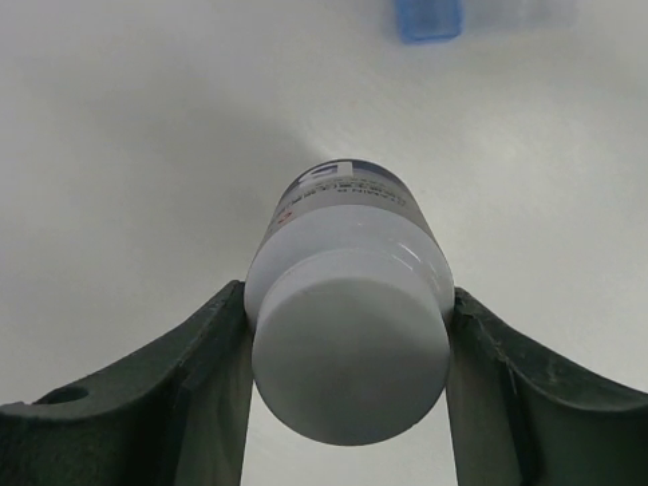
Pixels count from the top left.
Question: Depth reading at the surface at (625, 184)?
Answer: 27.4 cm

Question: Please tell me whether the surface at (237, 340) or the surface at (36, 154) is farther from the camera.
Answer: The surface at (36, 154)

Question: Is it the surface at (356, 149) or the surface at (438, 358) that's farther from the camera?
Answer: The surface at (356, 149)

